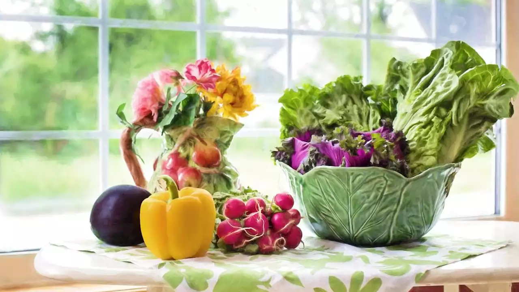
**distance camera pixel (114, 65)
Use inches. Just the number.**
51

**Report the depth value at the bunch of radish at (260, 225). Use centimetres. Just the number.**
95

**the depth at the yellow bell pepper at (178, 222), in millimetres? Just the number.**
918

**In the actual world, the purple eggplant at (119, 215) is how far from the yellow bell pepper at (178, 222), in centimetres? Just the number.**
10

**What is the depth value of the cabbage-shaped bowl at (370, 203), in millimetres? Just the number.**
965

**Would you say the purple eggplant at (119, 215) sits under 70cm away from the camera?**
No.

